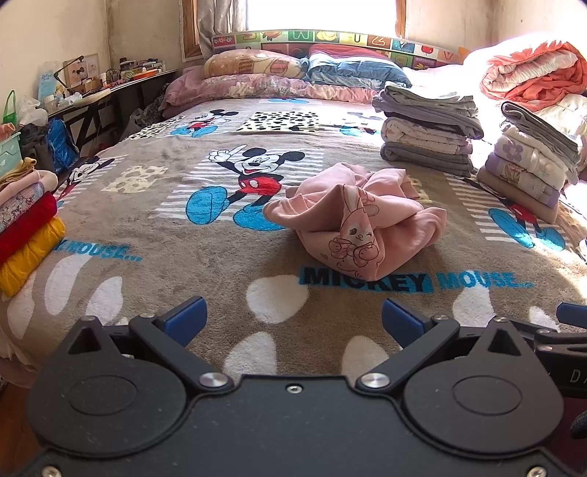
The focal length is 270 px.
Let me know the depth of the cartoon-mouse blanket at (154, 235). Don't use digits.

Four hundred five millimetres.

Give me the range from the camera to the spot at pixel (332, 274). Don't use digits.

Three hundred forty-nine millimetres.

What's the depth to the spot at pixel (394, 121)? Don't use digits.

Five hundred ninety-eight millimetres.

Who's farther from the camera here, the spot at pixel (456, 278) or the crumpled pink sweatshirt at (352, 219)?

The spot at pixel (456, 278).

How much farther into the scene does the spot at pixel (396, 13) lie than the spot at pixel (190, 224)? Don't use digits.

Eight hundred sixty-eight millimetres.

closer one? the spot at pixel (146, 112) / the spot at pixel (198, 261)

The spot at pixel (198, 261).

